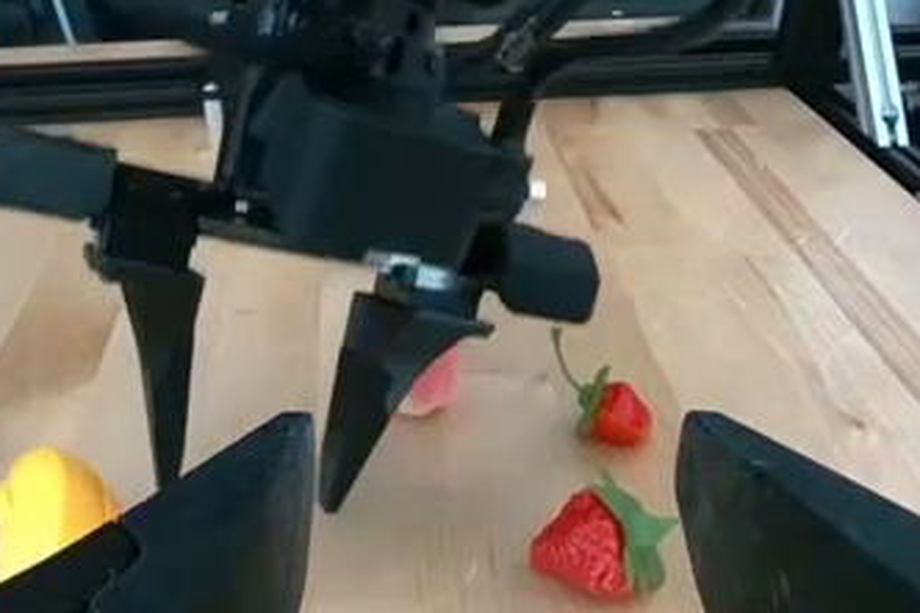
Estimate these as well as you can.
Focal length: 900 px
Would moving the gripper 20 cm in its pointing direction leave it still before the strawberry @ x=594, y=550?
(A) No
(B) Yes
A
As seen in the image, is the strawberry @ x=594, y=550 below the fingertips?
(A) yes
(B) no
A
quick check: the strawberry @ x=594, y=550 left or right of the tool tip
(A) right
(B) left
A
